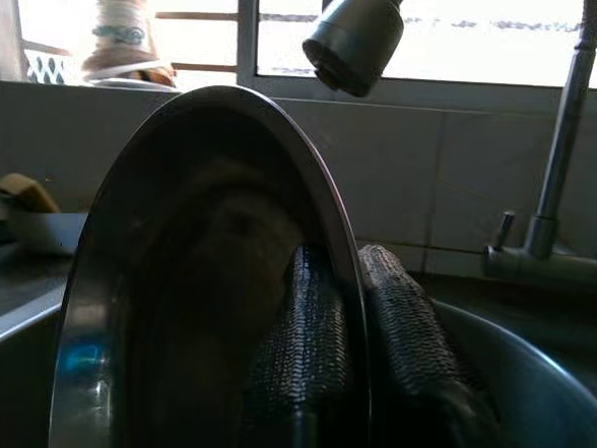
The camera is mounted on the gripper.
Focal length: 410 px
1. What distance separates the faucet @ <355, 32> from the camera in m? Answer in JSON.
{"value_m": 0.218}
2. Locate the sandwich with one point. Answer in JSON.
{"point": null}
